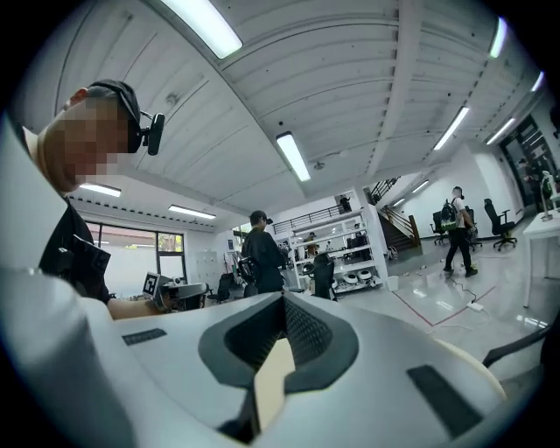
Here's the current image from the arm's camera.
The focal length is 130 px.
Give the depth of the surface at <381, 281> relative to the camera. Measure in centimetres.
About 243.5 cm.
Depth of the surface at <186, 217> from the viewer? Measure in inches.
About 137.7 in.
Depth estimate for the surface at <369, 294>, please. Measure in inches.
About 91.8 in.
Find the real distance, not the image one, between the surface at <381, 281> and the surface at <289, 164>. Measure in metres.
About 3.138 m.
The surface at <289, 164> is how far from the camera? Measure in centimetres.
About 215.5 cm.
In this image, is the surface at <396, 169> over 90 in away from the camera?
Yes.
